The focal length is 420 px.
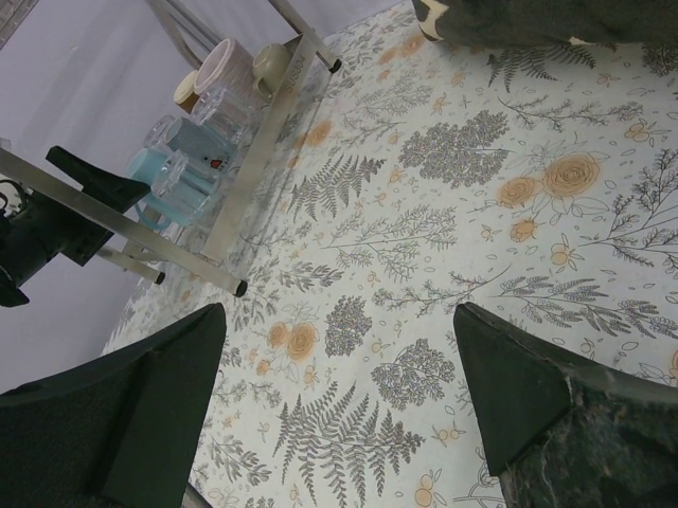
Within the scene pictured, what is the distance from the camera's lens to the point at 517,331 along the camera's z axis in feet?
0.363

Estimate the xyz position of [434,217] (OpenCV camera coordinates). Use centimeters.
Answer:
(8.6, -3.9, 39.0)

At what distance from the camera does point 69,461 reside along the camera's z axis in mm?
65

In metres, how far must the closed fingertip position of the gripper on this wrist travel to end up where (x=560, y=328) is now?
0.196

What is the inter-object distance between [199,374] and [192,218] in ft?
1.563

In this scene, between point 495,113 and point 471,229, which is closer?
point 471,229

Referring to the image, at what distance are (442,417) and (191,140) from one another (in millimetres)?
500

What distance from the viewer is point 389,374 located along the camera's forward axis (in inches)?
13.60

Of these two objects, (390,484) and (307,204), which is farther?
(307,204)

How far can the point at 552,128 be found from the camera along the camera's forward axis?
35.1cm

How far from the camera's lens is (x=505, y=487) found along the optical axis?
105 millimetres

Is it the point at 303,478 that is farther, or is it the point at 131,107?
the point at 131,107

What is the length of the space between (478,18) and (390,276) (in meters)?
0.227

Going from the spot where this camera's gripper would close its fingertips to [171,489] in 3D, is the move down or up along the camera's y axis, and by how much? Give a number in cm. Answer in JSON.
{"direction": "down", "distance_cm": 3.8}

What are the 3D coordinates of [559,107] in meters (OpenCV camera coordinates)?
(0.187, -0.131, 0.354)

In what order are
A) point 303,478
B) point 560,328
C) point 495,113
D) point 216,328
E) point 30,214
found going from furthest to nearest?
point 30,214 > point 495,113 > point 303,478 > point 560,328 > point 216,328

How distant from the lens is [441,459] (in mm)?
287

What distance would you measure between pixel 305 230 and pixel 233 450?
0.846 ft

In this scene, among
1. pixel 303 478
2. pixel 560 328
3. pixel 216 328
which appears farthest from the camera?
pixel 303 478

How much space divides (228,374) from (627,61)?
0.493m

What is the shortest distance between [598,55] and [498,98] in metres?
0.087

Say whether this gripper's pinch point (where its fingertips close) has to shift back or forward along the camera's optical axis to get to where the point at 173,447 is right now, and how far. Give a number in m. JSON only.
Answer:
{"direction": "back", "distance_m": 0.047}

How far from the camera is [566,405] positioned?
76 millimetres

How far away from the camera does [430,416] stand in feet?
1.006

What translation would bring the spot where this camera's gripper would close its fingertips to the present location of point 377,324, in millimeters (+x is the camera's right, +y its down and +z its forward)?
(32, 41, 227)

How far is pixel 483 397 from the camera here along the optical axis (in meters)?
0.120

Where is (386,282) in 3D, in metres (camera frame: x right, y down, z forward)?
(0.041, 0.022, 0.393)
